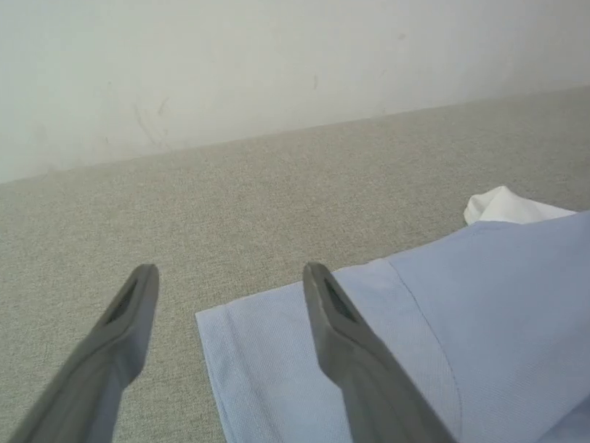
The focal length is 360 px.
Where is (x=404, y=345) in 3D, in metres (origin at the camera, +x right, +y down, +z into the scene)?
(0.060, 0.069, 0.210)

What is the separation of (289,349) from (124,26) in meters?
0.432

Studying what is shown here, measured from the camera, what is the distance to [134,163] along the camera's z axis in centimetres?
37.5

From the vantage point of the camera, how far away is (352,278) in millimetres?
247

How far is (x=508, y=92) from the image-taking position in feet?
2.143

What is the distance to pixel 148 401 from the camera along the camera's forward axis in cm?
19.0

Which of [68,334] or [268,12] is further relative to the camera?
[268,12]

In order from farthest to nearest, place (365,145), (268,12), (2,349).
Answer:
1. (268,12)
2. (365,145)
3. (2,349)

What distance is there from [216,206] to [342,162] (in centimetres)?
13.3

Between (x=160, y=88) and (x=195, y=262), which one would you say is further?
(x=160, y=88)

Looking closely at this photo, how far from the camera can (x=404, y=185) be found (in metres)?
0.331

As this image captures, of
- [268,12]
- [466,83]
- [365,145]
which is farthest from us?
[466,83]

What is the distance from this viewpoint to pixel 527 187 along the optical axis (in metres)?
0.334

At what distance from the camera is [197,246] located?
0.892ft

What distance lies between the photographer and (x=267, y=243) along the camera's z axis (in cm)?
27.4

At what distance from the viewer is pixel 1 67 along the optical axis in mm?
404

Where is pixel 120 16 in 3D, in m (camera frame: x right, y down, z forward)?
(-0.211, -0.252, 0.409)

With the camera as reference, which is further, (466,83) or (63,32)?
(466,83)

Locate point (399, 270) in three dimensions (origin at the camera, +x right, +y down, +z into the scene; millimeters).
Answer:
(69, 33, 252)

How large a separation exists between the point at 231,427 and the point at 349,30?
50.2 centimetres

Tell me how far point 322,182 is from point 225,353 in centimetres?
18.1

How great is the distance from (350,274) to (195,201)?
0.500 feet

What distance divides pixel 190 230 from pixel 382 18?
0.414 m
